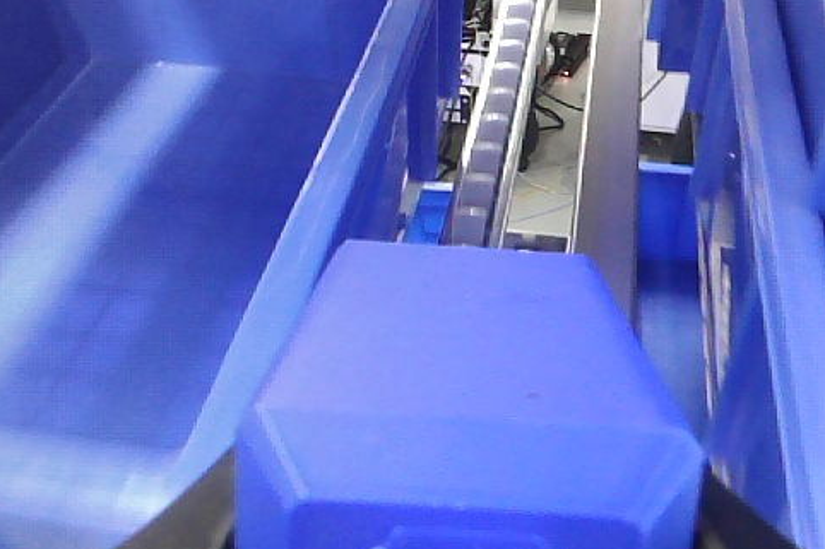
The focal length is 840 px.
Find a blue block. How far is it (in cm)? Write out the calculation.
Location: (471, 459)
Opposite edges: (240, 473), (697, 489)
Span in pixels = √((697 - 240)² + (489 - 473)²) = 457 px
Actual span ≈ 4.6 cm
Distance = focal length × actual span / span in pixels = 840 × 4.6 / 457 = 8.5 cm
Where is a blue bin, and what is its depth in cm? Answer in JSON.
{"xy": [141, 60], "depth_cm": 67.4}
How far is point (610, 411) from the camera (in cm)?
8.9
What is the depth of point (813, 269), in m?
0.28
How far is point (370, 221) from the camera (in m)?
0.36
